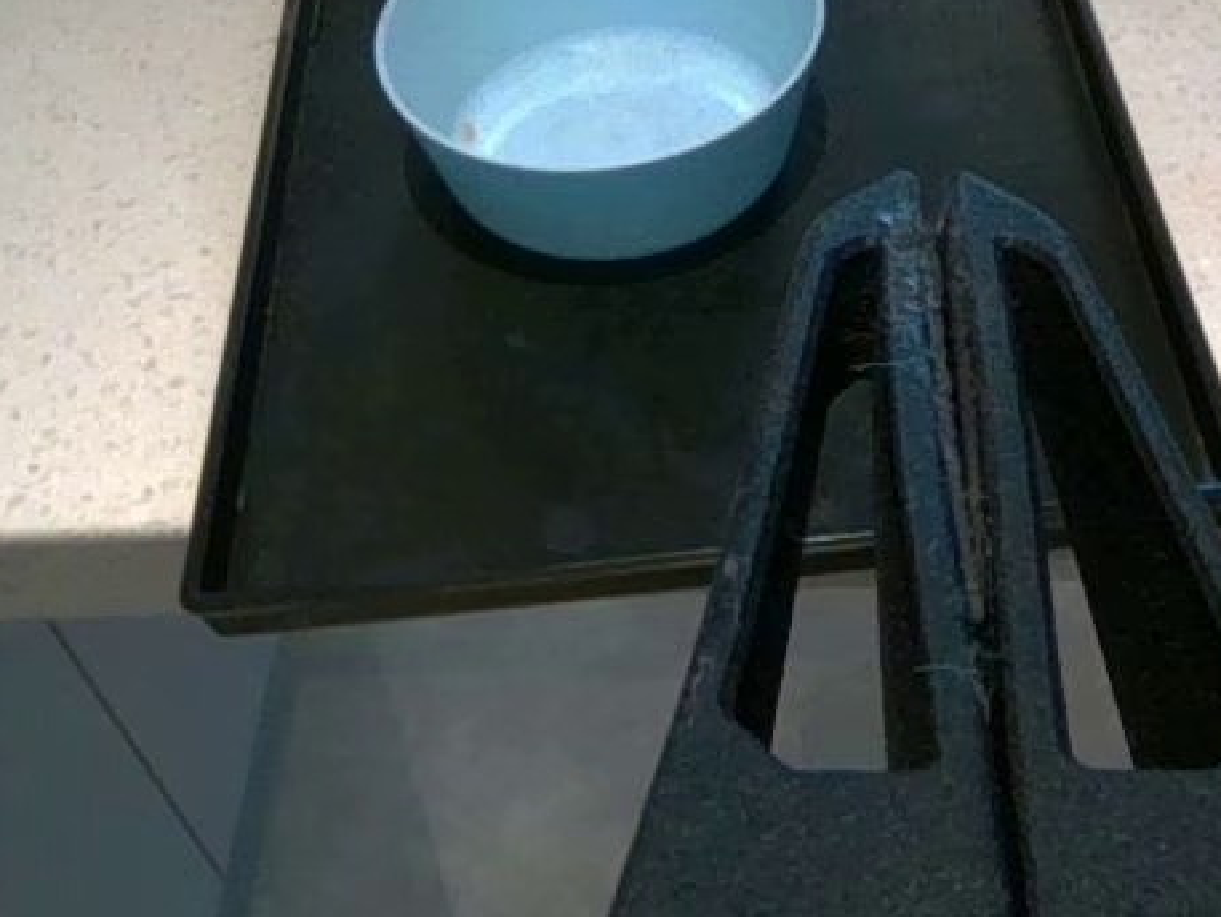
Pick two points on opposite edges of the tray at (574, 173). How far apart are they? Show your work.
Physical size ≈ 24.9 cm
Edge pixels: (252, 207), (1127, 116)
Apparent size = sqrt((1127 - 252)^2 + (207 - 116)^2) = 880 px
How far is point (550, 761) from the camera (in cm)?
129.7
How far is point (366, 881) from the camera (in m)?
1.24
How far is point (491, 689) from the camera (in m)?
1.34
